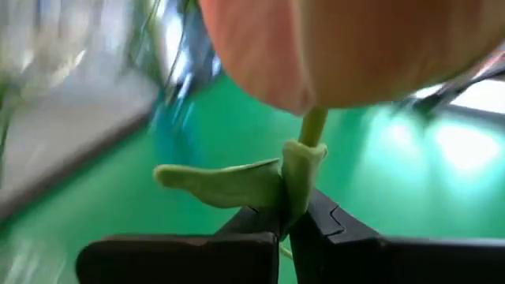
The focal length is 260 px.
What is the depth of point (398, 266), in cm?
3.6
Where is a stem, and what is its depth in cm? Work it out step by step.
Position in the image: (314, 118)
Edges: (307, 146), (317, 107)
Span in pixels = √((317 - 307)² + (146 - 107)²) = 40 px
True span ≈ 1.2 cm
Depth = focal length × true span / span in pixels = 260 × 1.2 / 40 = 7.8 cm
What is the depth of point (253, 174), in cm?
7.9
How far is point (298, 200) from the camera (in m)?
0.08
